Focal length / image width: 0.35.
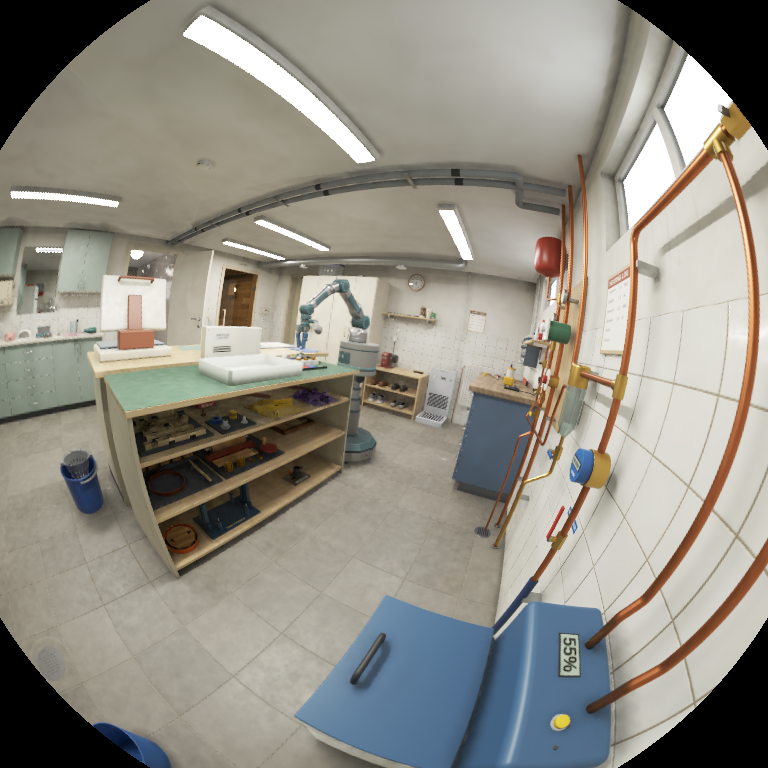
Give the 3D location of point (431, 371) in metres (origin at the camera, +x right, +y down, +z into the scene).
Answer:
(0.686, -0.180, 3.869)

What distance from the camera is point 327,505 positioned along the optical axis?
166.5 centimetres

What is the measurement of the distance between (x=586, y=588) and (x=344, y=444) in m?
1.835

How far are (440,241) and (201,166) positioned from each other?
7.565 feet

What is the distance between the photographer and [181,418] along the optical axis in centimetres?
103.4

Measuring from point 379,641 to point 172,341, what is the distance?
4351 mm

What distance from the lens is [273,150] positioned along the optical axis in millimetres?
1091

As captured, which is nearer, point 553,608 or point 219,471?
point 553,608

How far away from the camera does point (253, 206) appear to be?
1786 millimetres

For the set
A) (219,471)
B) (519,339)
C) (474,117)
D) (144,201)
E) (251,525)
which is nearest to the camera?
(474,117)

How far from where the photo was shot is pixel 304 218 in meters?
2.284

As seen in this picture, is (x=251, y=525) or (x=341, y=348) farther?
(x=341, y=348)

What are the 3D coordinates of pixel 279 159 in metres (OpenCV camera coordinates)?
(-0.657, -1.412, 1.201)

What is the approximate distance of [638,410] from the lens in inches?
17.36

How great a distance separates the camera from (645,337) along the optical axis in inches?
17.44

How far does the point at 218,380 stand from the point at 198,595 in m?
1.011

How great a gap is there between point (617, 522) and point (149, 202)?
3537mm

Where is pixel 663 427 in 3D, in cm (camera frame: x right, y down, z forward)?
(55.1, 8.6, 32.5)

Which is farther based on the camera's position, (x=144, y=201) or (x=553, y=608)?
(x=144, y=201)

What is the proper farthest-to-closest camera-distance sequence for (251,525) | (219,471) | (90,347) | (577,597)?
(90,347) → (251,525) → (219,471) → (577,597)

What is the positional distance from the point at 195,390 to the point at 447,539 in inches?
62.78

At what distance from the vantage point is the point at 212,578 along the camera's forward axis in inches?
33.77

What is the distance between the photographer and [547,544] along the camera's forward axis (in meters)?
0.760
